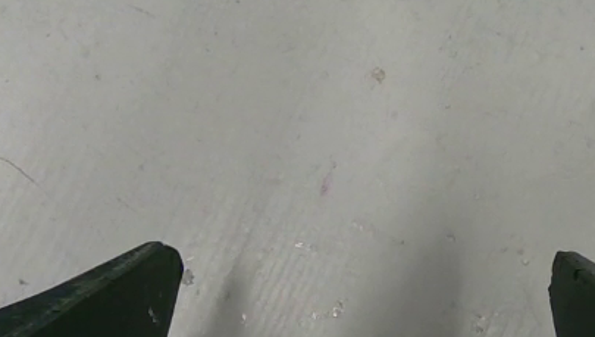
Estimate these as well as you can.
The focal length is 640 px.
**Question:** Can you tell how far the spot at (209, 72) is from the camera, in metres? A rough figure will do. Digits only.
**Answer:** 0.23

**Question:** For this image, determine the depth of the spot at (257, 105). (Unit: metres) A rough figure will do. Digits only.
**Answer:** 0.22

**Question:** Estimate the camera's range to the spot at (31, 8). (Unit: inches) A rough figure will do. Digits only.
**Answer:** 9

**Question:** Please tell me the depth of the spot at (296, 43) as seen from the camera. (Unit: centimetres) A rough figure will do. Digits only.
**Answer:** 23

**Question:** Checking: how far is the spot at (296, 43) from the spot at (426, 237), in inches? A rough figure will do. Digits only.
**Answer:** 3

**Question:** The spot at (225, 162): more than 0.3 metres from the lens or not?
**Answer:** no

